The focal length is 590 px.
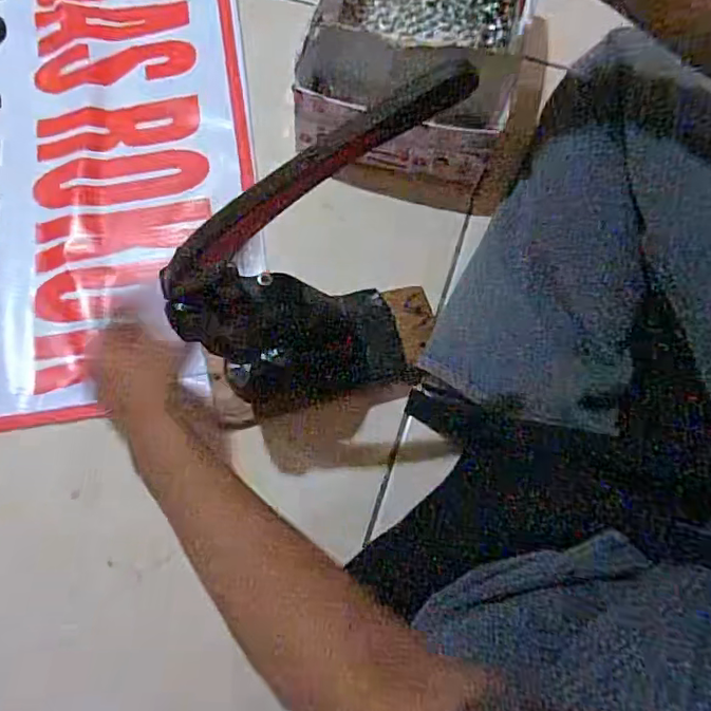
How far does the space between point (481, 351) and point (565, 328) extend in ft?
0.245

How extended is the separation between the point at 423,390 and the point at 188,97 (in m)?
0.423

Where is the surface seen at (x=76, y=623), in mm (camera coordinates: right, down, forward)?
(-241, 230, 506)

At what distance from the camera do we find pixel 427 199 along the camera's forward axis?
62.2cm

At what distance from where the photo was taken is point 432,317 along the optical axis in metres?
0.589

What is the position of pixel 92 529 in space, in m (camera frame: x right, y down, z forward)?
(-0.238, 0.156, 0.525)

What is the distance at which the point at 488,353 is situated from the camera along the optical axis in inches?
22.10

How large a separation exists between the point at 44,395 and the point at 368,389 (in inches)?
12.35

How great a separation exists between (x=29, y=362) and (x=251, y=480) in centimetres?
25.2

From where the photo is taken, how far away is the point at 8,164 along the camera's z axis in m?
0.614

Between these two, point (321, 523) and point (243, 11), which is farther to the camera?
point (243, 11)

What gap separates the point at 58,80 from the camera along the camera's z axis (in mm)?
641

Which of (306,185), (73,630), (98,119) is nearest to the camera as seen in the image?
(306,185)

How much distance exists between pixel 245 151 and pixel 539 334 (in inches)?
14.36

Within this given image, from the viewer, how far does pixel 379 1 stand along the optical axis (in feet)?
2.203

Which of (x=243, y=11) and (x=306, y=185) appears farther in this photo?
(x=243, y=11)

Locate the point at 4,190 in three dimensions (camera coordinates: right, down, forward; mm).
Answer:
(-389, -183, 607)

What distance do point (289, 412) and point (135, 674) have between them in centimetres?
25.8

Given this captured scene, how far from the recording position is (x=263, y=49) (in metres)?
0.698

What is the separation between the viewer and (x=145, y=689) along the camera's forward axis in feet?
1.677

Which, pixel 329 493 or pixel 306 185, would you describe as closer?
pixel 306 185

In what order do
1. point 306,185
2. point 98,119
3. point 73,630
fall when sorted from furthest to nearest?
point 98,119, point 73,630, point 306,185

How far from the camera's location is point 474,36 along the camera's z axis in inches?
26.31
